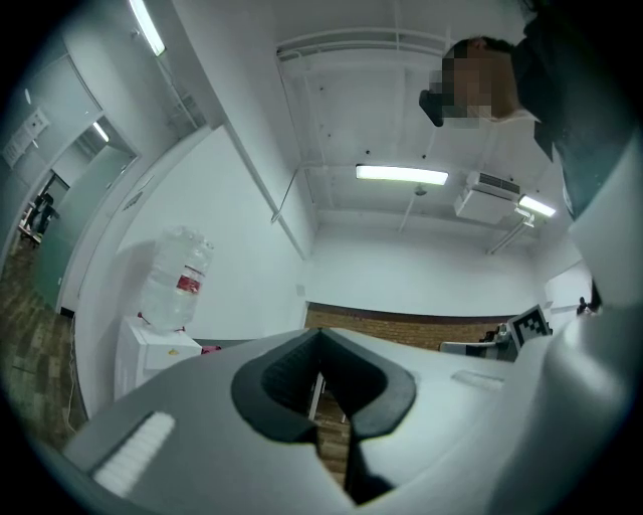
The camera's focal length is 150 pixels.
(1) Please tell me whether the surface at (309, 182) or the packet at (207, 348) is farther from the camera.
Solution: the surface at (309, 182)
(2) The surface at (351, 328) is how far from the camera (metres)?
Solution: ~2.267 metres
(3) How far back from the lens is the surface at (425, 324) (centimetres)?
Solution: ~203.7 centimetres
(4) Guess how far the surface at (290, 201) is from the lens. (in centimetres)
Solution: ~183.8 centimetres
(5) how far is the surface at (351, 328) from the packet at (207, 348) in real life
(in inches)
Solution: ~81.7 inches
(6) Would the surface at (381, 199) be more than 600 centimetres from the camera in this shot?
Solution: nope
